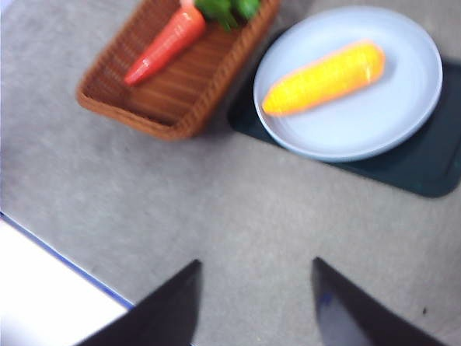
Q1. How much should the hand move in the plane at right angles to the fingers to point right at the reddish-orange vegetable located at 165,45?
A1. Left: 118 millimeters / up: 76 millimeters

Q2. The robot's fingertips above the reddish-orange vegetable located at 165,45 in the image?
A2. No

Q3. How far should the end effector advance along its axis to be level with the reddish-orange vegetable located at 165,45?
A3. 392 millimeters

